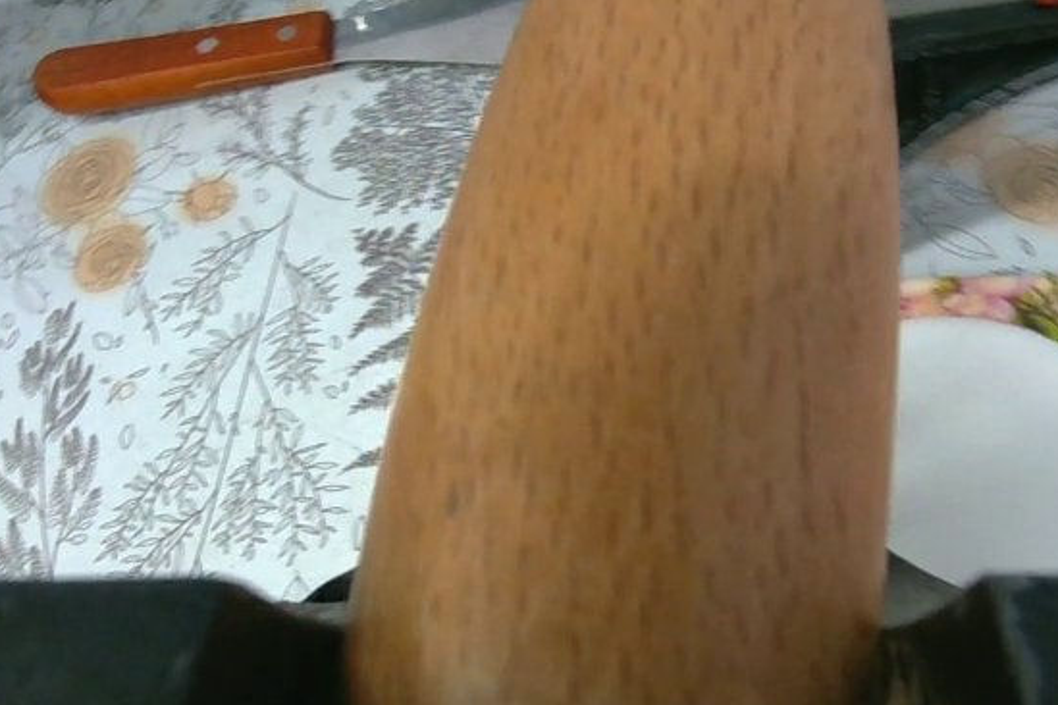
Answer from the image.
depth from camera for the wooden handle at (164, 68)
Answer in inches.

12.0 inches

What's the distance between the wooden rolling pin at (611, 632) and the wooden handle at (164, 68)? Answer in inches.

13.0 inches

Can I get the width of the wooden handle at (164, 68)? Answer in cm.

2.4 centimeters

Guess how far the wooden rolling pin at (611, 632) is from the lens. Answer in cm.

5.0 centimeters

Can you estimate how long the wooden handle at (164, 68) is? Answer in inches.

4.4 inches

